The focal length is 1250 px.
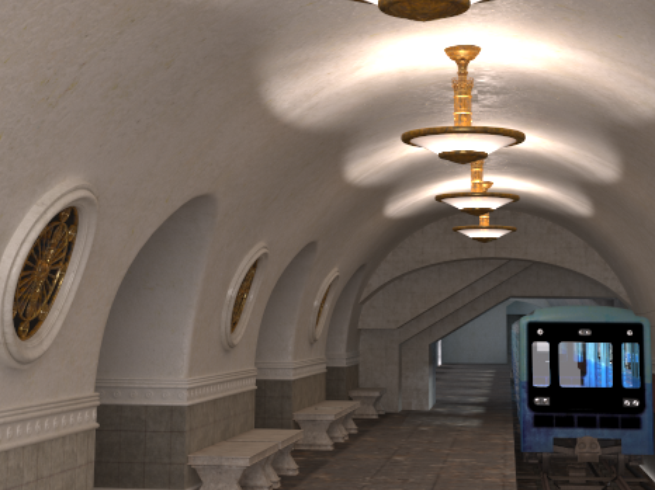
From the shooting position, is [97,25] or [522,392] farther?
[522,392]

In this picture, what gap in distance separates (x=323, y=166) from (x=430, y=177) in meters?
4.89

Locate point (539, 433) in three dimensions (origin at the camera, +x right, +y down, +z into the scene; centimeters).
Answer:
(350, 309, 2099)

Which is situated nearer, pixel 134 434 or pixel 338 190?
pixel 134 434

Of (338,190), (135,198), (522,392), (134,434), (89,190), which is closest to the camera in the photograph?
(89,190)

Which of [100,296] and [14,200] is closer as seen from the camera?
[14,200]

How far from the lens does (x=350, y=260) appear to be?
815 inches

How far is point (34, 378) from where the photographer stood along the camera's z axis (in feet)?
27.0

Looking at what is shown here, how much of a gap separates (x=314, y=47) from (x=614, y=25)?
7.12 feet

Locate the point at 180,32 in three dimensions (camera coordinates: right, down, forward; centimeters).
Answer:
(-88, -127, 738)

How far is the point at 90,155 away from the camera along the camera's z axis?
7.80 metres

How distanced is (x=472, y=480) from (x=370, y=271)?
964 cm

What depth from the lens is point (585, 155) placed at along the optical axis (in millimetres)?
14497

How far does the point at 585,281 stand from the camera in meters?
26.4

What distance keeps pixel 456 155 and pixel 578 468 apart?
15.3 meters

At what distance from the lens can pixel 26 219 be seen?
290 inches

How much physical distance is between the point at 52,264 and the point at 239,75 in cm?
185

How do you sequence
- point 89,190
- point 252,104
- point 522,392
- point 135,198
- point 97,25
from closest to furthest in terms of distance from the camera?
point 97,25 < point 89,190 < point 135,198 < point 252,104 < point 522,392

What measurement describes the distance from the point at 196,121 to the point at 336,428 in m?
10.9

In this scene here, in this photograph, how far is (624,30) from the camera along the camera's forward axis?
27.9 ft

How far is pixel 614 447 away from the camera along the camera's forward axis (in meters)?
21.8

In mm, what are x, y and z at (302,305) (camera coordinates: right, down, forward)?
(-355, 861, 18195)

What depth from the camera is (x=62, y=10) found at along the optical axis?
6078 mm
